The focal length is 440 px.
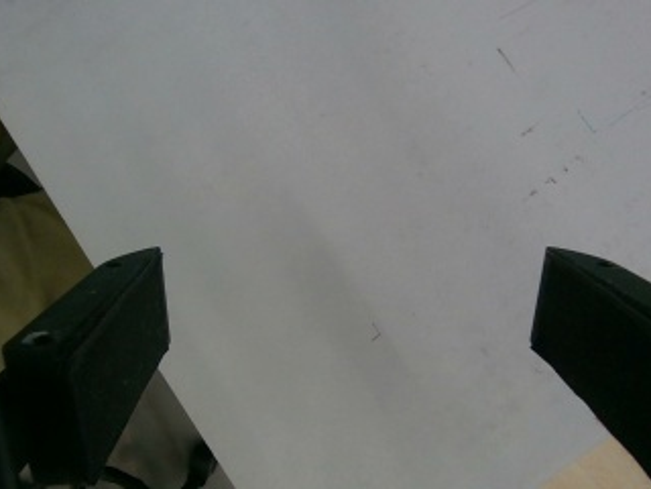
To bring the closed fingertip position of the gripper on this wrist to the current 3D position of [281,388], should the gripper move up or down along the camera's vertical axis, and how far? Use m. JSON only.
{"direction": "down", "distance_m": 0.064}

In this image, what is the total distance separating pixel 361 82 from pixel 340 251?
3.49 inches

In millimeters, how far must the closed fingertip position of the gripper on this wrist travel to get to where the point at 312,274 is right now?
110

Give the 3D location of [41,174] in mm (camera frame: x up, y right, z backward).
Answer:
(37, -151, -228)

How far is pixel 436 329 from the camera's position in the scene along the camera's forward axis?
0.720ft

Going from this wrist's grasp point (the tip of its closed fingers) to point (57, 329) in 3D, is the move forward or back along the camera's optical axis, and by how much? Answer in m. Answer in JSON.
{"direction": "back", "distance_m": 0.049}

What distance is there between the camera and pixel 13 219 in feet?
1.172

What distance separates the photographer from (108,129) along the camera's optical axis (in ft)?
0.753

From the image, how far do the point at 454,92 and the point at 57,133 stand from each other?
0.210m

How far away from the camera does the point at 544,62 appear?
0.756 ft

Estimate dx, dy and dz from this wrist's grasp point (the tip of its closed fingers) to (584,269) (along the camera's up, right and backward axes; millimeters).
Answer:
(2, 44, 29)

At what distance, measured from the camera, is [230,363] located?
0.718ft

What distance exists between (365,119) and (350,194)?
0.040m

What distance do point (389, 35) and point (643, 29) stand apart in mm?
129

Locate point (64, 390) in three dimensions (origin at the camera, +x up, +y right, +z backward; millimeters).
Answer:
(-20, -36, -59)

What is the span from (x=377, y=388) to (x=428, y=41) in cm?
17.9

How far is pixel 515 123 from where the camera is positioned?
0.747 feet

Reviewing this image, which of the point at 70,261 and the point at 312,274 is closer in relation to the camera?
the point at 312,274

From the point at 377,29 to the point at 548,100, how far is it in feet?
0.312

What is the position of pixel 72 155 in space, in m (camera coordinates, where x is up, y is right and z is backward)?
(0.047, -0.135, -0.229)

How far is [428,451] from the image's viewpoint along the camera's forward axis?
214 millimetres

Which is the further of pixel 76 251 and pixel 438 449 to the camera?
pixel 76 251

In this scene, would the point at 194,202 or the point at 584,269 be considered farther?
the point at 194,202

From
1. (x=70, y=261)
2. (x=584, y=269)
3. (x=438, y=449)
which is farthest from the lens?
(x=70, y=261)

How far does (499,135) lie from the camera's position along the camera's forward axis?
0.746 ft

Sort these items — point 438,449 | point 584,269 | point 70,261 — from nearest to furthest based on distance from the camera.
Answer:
point 584,269 → point 438,449 → point 70,261

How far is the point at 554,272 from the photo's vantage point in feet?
0.298
